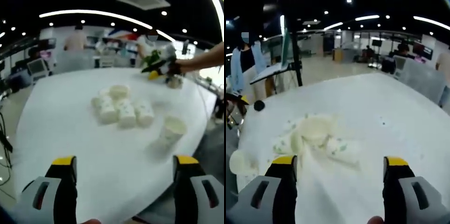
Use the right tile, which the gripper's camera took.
1. Which has the larger depth value, the surface at (341, 74) or the tabletop at (409, 121)?
the surface at (341, 74)
2. Of the surface at (377, 36) and the surface at (287, 65), which has the smaller depth?
the surface at (287, 65)
3. how far behind the surface at (306, 186), depth-wise, is the surface at (395, 156)? A rough figure will do.
0.06 m
4. Is it the surface at (318, 104) or the surface at (265, 137) that's farther from the camera?
the surface at (318, 104)
5. How distant is the tabletop at (409, 121) from the surface at (341, 74)? A rough figure will do.
3.29 m
